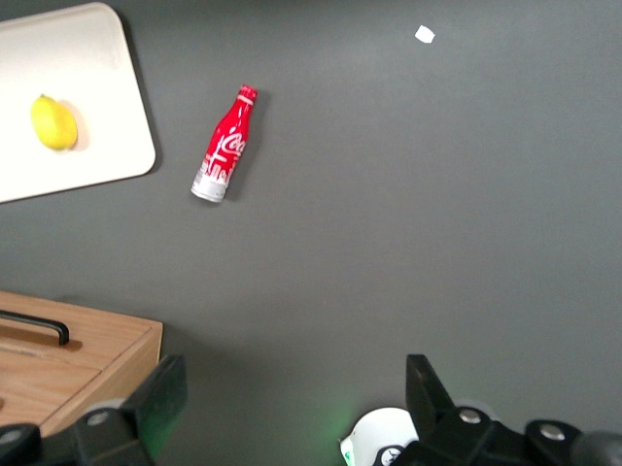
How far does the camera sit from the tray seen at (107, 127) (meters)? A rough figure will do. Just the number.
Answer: 0.60
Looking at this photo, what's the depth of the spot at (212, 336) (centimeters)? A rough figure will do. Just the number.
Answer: 66
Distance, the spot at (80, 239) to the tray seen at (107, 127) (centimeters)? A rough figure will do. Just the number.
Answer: 20
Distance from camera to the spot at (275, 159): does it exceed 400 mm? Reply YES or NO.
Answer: YES.
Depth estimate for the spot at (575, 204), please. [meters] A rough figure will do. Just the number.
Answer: 0.61
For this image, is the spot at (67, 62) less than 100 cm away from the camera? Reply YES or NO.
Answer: YES.
